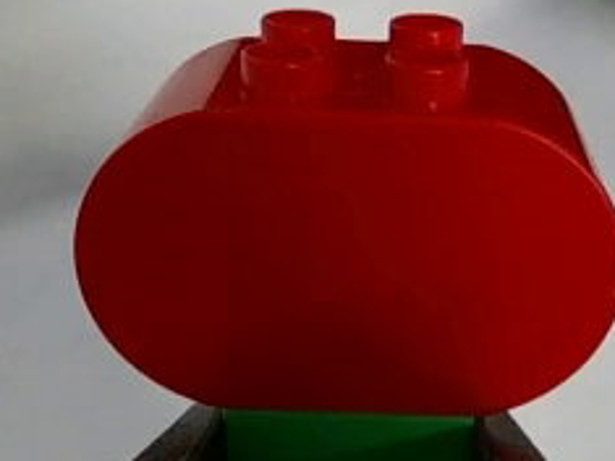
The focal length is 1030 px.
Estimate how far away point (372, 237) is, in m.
0.115
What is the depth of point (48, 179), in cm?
28.7
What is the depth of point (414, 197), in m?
0.113
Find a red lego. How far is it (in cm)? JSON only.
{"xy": [333, 226], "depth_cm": 11.5}
